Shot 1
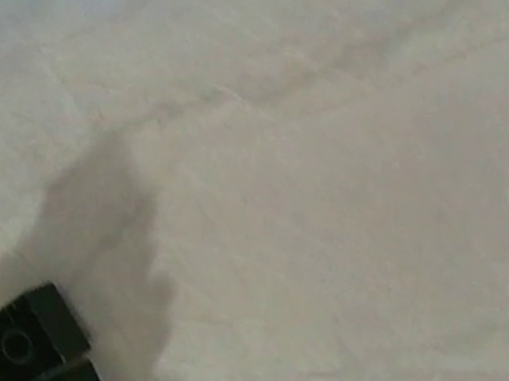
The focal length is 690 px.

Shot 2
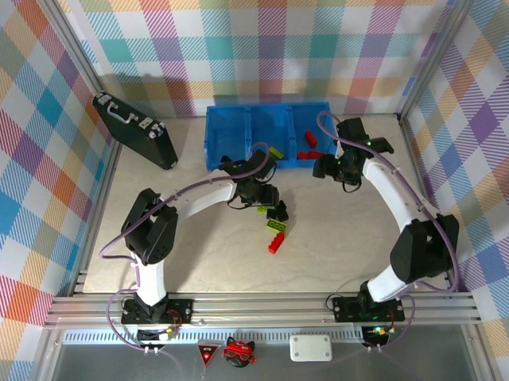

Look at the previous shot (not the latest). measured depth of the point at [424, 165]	24.0 centimeters.
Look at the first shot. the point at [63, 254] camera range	28.1 centimeters.
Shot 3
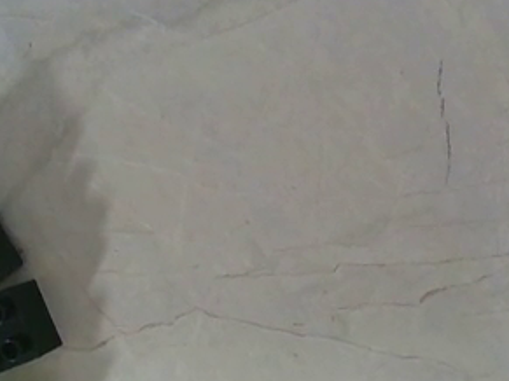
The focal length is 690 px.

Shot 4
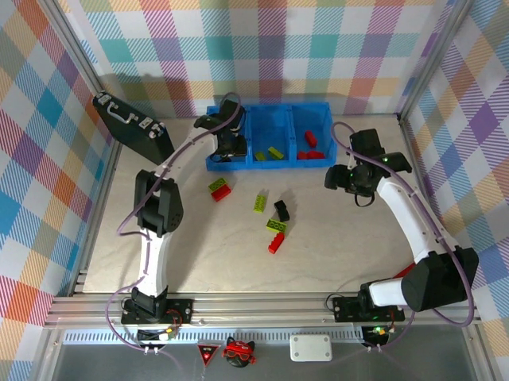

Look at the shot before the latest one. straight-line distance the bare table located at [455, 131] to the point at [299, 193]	6.4 centimeters.
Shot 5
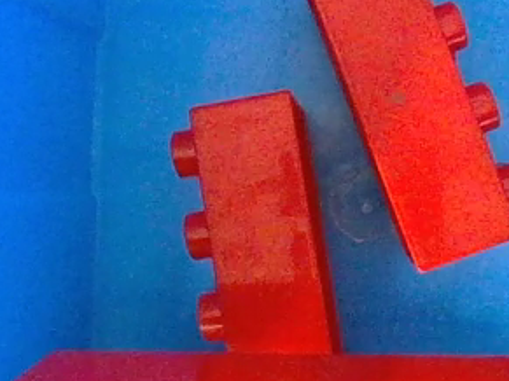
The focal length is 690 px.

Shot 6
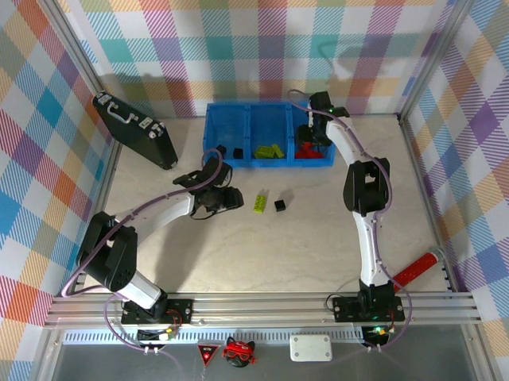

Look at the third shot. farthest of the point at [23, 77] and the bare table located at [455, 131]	The point at [23, 77].
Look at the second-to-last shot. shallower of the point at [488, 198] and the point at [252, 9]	The point at [488, 198].
